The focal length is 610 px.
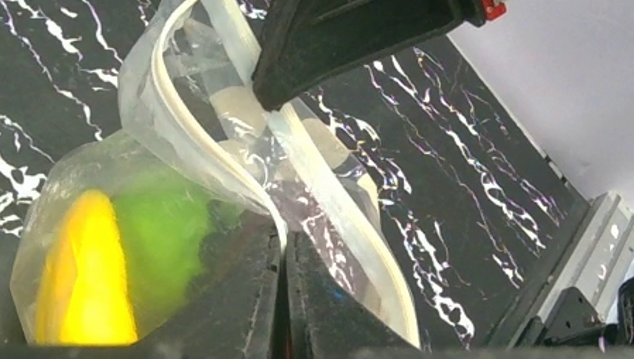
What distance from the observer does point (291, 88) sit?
0.752ft

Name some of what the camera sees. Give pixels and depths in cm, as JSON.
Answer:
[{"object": "banana", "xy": [81, 269], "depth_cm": 23.3}]

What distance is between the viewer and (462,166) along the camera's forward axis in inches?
23.33

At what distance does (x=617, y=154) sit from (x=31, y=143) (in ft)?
2.044

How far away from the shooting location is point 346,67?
0.758 feet

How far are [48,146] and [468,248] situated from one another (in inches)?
13.94

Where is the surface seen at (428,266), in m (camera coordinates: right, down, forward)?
(0.090, 0.070, 0.502)

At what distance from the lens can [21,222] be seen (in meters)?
0.332

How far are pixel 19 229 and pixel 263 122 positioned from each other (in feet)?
0.597

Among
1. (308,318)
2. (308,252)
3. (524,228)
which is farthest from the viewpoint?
(524,228)

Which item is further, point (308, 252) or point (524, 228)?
point (524, 228)

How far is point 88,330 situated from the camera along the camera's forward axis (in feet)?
0.729

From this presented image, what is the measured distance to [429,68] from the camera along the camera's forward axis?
644 mm

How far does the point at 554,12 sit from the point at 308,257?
641mm

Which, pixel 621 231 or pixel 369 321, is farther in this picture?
pixel 621 231

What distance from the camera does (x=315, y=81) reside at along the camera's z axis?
23.1 centimetres

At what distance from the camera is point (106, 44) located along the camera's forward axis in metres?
0.421

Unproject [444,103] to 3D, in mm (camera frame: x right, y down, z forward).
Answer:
(128, -77, 625)
